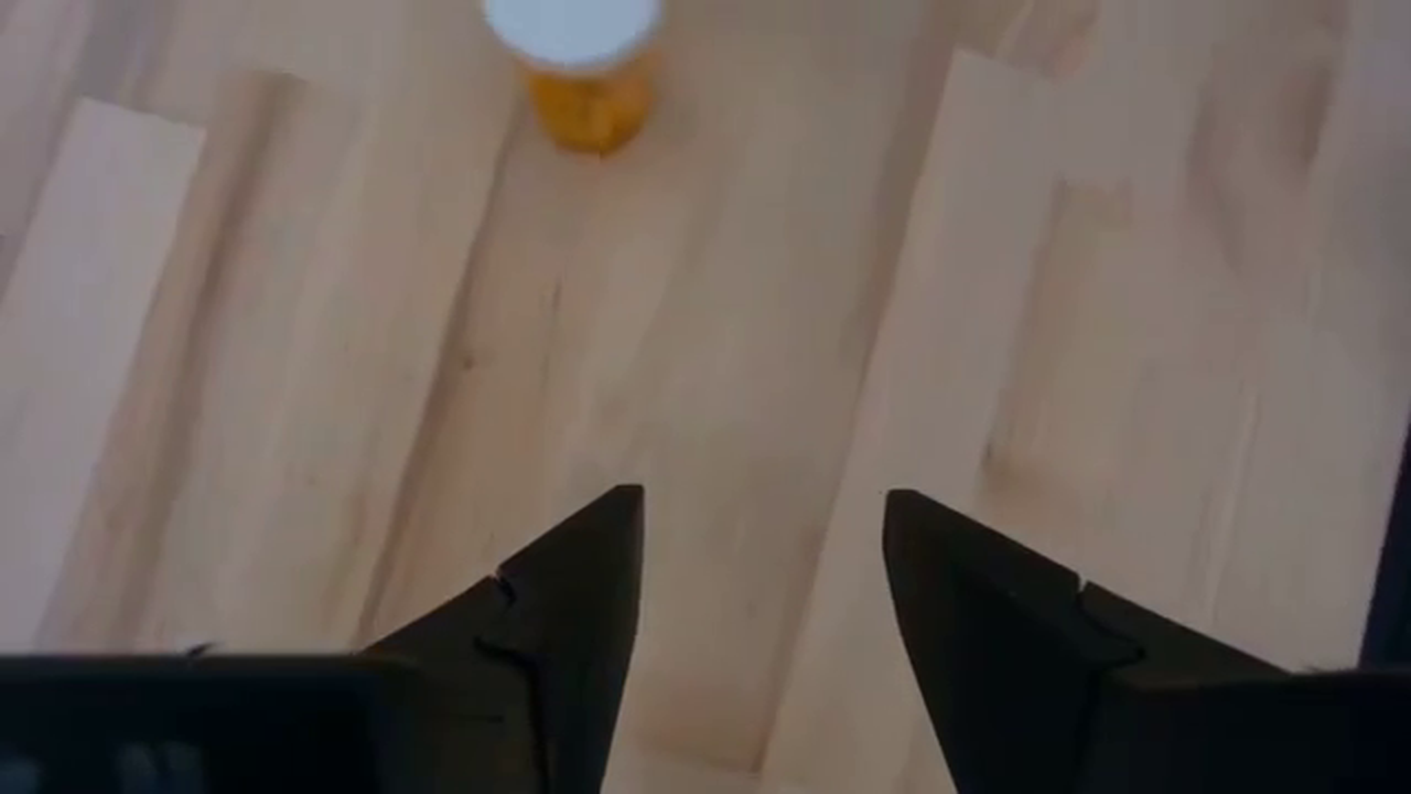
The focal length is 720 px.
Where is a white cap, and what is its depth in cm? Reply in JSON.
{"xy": [576, 36], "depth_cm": 17.4}
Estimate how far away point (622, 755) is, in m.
0.23
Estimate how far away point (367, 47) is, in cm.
23.6
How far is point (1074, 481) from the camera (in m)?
0.25
